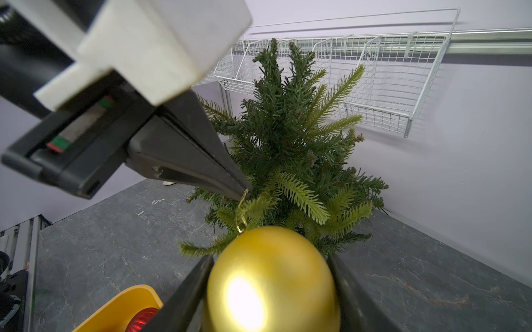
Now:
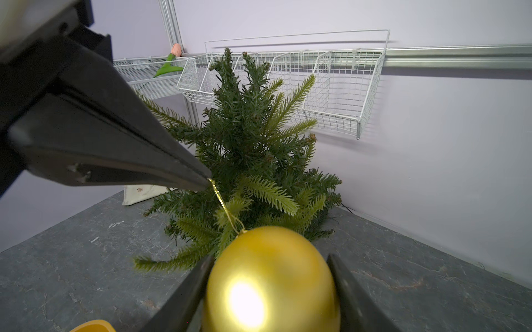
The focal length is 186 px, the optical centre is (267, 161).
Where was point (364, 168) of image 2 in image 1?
[407, 168]
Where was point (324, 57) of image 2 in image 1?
[373, 43]
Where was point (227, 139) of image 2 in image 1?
[266, 133]
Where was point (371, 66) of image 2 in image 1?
[430, 53]
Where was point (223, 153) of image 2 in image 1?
[259, 144]
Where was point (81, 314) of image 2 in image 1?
[131, 276]
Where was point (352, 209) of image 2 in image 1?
[387, 211]
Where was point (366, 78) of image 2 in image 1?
[421, 67]
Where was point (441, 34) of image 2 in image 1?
out of view
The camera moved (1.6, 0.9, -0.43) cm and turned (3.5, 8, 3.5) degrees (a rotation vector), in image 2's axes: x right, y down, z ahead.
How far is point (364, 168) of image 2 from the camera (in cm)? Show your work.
In image 1: (407, 168)
Lens distortion: small
Corrected for the turn = (407, 168) rotated by (-3.5, -8, -3.5) degrees = (371, 171)
Parallax in x = 371 − 364 = 7 px, too small to triangulate
Depth by eye ≈ 50.3 cm
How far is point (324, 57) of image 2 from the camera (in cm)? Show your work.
In image 1: (373, 43)
Lens distortion: small, but non-square pixels can throw off triangulation
Depth by eye ≈ 43.7 cm
